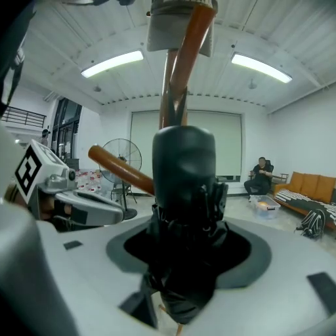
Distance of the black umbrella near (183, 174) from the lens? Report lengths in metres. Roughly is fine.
Approximately 0.07 m.
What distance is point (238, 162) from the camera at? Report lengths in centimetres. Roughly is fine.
Approximately 262 cm.
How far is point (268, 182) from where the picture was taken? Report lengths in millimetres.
Approximately 1739 mm.
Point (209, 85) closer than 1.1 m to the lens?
No.
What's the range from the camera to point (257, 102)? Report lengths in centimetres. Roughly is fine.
Approximately 197 cm.
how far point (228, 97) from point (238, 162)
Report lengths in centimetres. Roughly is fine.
Approximately 207 cm.
